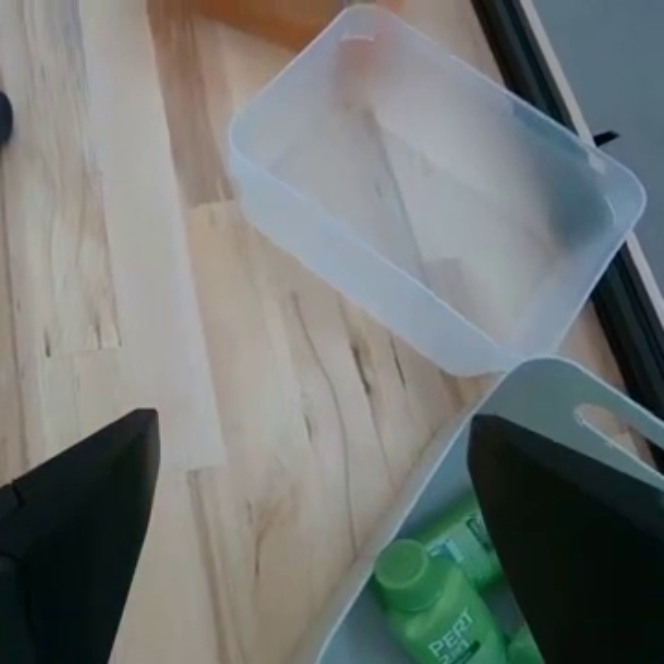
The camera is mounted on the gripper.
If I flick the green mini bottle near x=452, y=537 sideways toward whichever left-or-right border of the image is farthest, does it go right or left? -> Left.
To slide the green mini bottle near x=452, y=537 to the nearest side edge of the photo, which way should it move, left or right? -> Right.
